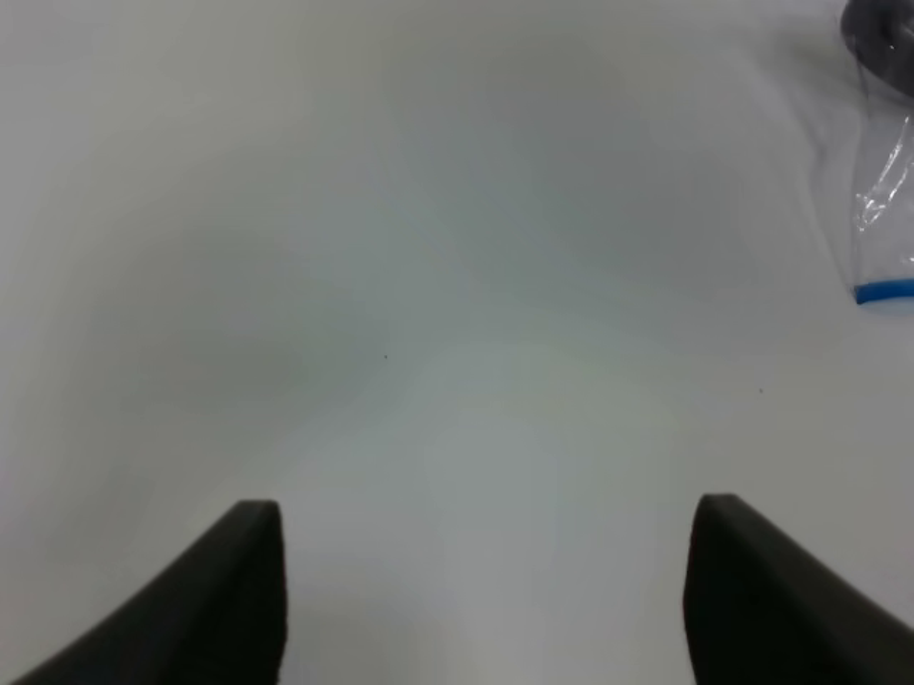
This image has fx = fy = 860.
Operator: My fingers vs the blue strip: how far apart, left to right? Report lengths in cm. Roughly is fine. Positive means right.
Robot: 20
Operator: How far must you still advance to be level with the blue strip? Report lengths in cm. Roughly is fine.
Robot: 31
